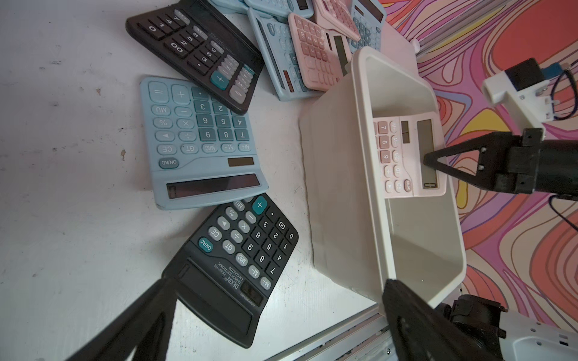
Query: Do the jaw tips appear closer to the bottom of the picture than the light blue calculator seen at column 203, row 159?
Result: Yes.
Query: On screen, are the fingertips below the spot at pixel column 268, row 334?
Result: No.
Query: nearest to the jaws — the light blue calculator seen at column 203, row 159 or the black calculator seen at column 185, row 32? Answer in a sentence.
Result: Checking the light blue calculator seen at column 203, row 159 against the black calculator seen at column 185, row 32, the one nearer my gripper is the light blue calculator.
